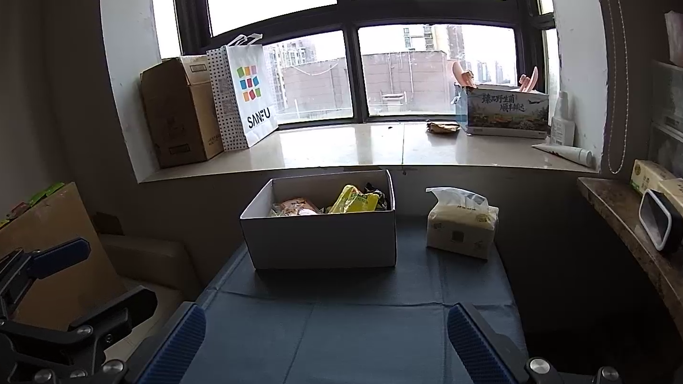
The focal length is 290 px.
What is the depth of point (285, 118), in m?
1.284
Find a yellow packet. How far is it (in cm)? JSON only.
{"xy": [352, 200], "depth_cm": 58.6}
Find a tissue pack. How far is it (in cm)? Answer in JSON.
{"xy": [462, 224], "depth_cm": 50.6}
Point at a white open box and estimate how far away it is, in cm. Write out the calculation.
Pixel: (322, 232)
Edge pixels: (241, 226), (395, 216)
Size in pixels = √((395 − 241)² + (226 − 216)²) = 154 px
True size ≈ 28.8 cm
Depth = focal length × true size ÷ size in pixels = 290 × 28.8 ÷ 154 = 54.2 cm
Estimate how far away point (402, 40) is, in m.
0.978
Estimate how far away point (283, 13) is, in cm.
103.5
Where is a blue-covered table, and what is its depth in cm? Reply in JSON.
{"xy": [343, 368], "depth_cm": 36.6}
